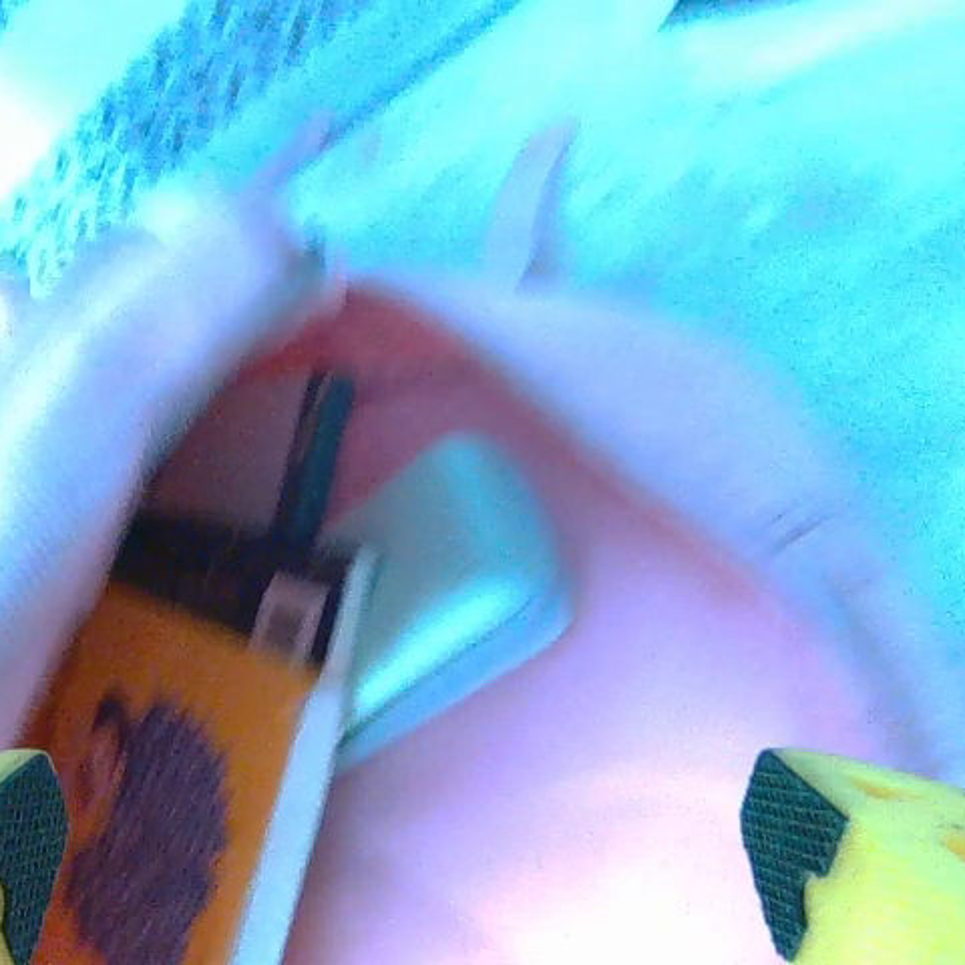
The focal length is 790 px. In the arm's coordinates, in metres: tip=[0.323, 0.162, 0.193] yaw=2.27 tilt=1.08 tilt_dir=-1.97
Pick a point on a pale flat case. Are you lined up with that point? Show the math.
Pale flat case: at (451, 584)
Spot straight below the gripper: (826, 834)
Gap right in the image ≈ -0.071 m
Gap up in the image ≈ 0.070 m
Image right, in the arm's axes = (cos(yaw), sin(yaw)) = (cos(2.27), sin(2.27)) = (-0.644, 0.765)
Image up, in the arm's axes = (-sin(yaw), cos(yaw)) = (-0.765, -0.644)
Move = gap right × image right + gap up × image up = -0.071 × (-0.644, 0.765) + 0.070 × (-0.765, -0.644) = (-0.008, -0.099) m
New position = tip + move = (0.323, 0.162) + (-0.008, -0.099) = (0.315, 0.063) m
Distance to move = √((-0.008)² + (-0.099)²) = 0.099 m
Lined up (within 0.02 m)? 0.099 ≥ 0.02, so no
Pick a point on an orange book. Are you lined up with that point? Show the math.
Orange book: at (159, 805)
Spot straight below the gripper: (826, 834)
Gap right in the image ≈ -0.176 m
Gap up in the image ≈ 0.011 m
Image right, in the arm's axes = (cos(yaw), sin(yaw)) = (cos(2.27), sin(2.27)) = (-0.644, 0.765)
Image up, in the arm's axes = (-sin(yaw), cos(yaw)) = (-0.765, -0.644)
Move = gap right × image right + gap up × image up = -0.176 × (-0.644, 0.765) + 0.011 × (-0.765, -0.644) = (0.105, -0.142) m
New position = tip + move = (0.323, 0.162) + (0.105, -0.142) = (0.428, 0.020) m
Distance to move = √(0.105² + (-0.142)²) = 0.177 m
Lined up (within 0.02 m)? 0.177 ≥ 0.02, so no
